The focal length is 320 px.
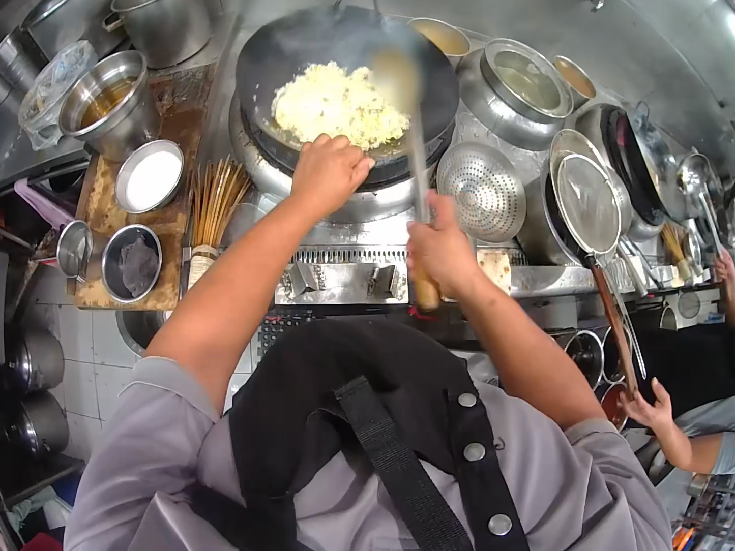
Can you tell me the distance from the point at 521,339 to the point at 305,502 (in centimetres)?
27.4

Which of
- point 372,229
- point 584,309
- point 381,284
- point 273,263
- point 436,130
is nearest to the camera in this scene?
point 273,263

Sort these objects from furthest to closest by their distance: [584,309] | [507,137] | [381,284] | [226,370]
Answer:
[584,309] → [507,137] → [381,284] → [226,370]

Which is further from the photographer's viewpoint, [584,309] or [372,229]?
[584,309]

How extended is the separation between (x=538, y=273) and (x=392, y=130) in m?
0.471

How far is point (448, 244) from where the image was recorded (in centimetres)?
34.7

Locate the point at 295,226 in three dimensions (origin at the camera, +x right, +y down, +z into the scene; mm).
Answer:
(-86, -59, 367)

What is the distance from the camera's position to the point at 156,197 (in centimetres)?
48.5

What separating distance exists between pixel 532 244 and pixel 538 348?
1.654ft

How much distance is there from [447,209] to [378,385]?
0.855ft

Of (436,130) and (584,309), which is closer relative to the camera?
(436,130)

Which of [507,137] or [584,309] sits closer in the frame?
[507,137]

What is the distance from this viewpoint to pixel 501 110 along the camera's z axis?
723mm

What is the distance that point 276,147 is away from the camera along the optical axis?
54.4 centimetres

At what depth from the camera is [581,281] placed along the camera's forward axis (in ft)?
2.330

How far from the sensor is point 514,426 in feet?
0.634

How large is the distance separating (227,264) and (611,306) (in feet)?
2.295

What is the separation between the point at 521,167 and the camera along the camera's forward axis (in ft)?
2.413

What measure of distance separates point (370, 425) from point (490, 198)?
26.09 inches

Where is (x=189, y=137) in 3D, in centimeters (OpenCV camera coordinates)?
(-40.3, -31.5, 57.9)

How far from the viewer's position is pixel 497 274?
0.594 m

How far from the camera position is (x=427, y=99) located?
51.3cm

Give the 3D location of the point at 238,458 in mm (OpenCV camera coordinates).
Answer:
(-77, 110, 154)
